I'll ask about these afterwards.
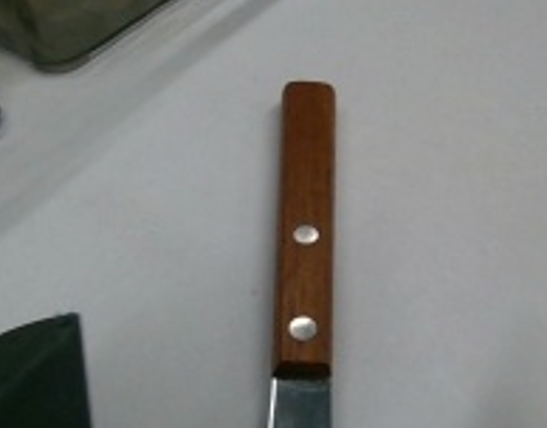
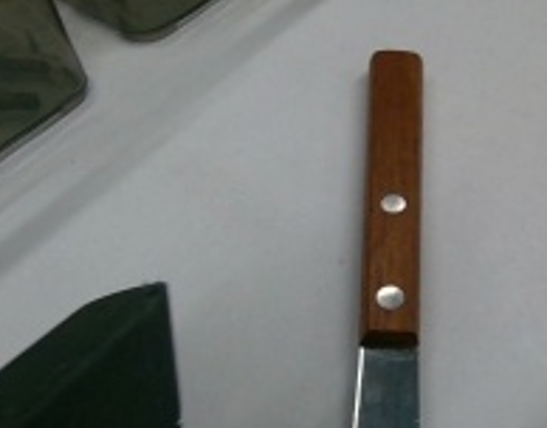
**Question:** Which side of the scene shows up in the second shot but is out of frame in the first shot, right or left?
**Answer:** left

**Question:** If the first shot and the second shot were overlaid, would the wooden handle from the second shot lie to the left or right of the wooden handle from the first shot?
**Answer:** right

